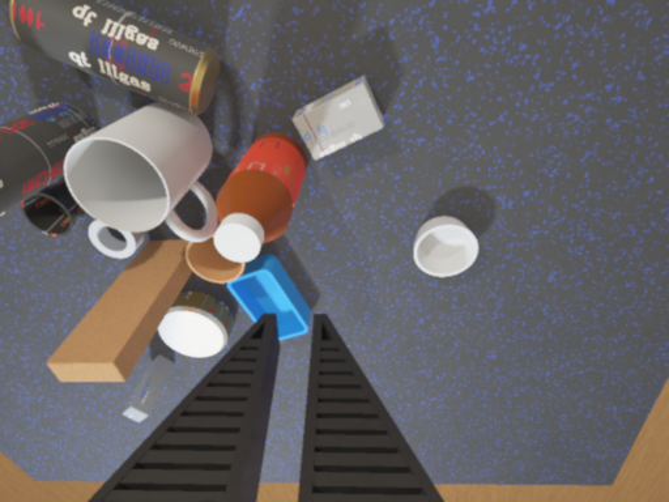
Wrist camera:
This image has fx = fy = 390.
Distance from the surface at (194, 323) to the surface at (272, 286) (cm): 10 centimeters
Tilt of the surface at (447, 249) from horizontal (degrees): 1 deg
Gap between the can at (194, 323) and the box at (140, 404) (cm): 7 centimeters
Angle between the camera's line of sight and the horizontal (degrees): 55 deg
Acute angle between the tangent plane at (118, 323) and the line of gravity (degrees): 0 deg
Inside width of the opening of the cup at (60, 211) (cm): 4 centimeters
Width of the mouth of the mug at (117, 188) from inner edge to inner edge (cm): 7 centimeters
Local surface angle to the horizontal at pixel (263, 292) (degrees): 0 deg
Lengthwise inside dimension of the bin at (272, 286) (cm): 9 centimeters
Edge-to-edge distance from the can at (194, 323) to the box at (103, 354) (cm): 5 centimeters
